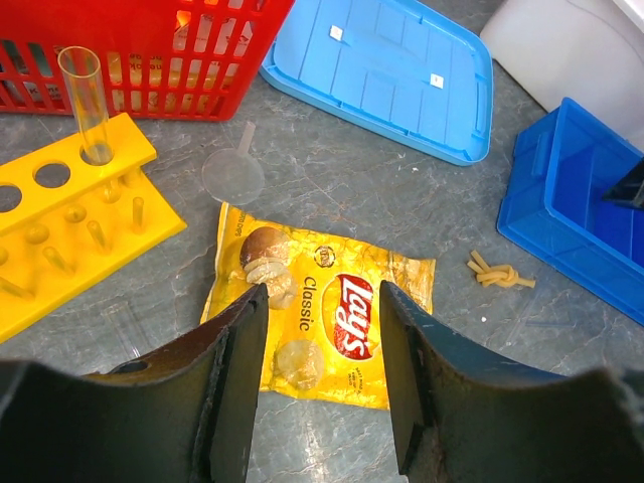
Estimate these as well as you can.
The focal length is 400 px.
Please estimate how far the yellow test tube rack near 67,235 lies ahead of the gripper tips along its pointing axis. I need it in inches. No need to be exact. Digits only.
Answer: 5
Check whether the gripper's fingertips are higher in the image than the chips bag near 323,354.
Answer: yes
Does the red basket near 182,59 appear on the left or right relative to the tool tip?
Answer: left
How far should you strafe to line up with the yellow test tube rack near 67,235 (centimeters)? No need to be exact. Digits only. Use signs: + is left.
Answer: 21
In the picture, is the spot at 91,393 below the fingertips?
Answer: yes
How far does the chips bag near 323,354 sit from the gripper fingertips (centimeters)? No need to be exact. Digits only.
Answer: 23
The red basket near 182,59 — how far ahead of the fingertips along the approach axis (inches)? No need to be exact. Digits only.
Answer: 9
